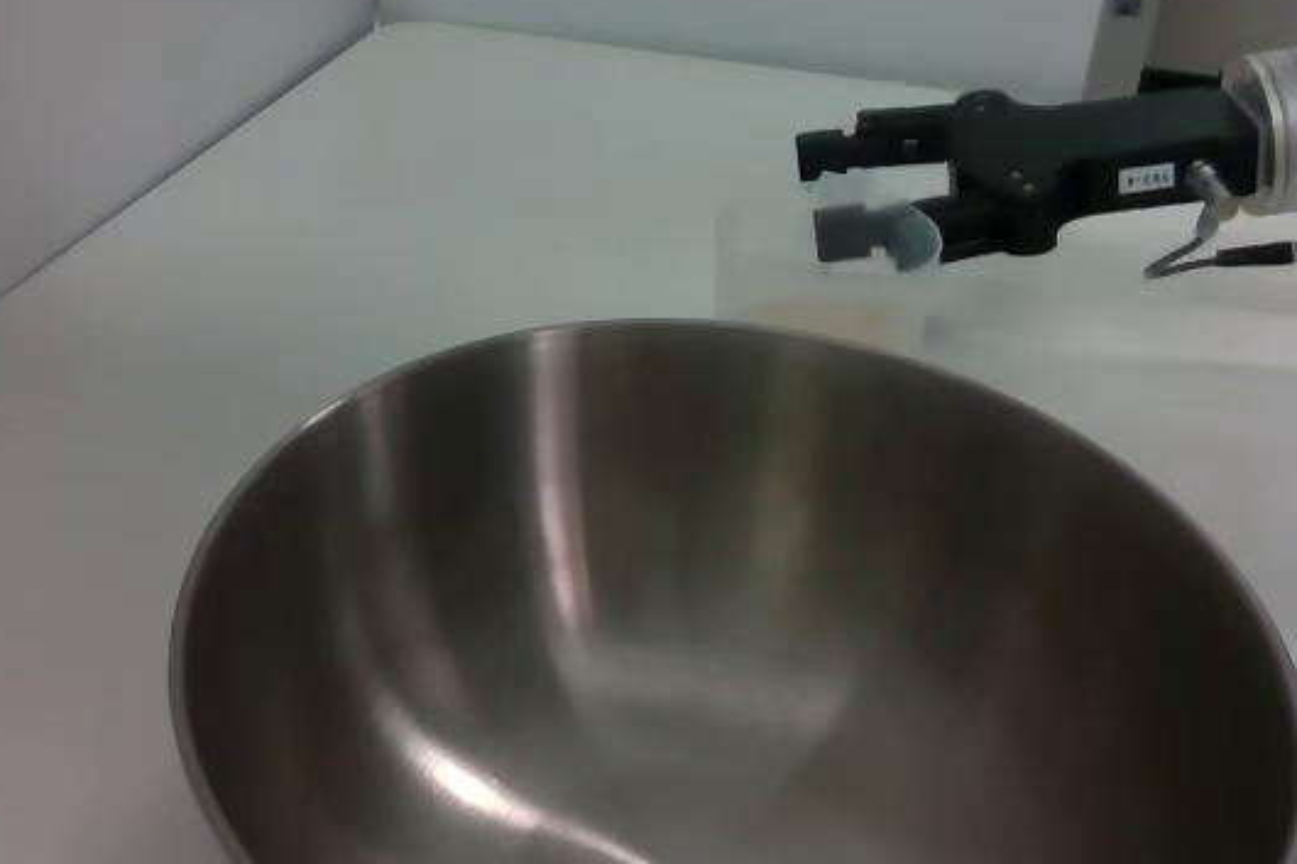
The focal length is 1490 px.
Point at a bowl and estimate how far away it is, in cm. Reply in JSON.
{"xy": [710, 618], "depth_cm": 41.1}
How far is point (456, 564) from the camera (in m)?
0.39
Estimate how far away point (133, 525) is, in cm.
47.2
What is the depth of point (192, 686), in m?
0.28
